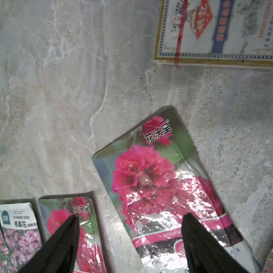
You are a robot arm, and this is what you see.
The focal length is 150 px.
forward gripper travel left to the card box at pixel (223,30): 7 cm.
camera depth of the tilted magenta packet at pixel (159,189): 16 cm.
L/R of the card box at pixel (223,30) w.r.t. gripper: Right.
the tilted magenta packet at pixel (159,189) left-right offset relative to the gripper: 4 cm to the right.
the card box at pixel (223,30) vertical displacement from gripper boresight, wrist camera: 10 cm up.
